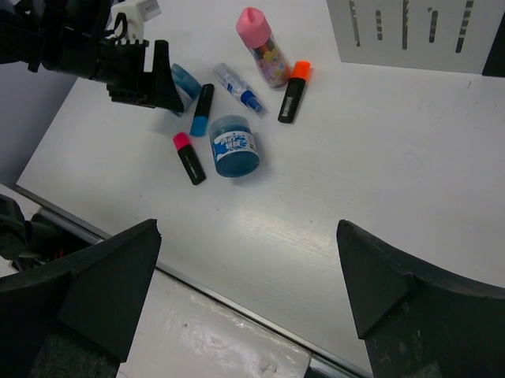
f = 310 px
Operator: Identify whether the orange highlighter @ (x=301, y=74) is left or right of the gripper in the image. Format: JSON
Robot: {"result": "right"}
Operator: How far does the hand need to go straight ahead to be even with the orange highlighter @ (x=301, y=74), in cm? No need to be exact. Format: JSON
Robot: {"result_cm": 36}
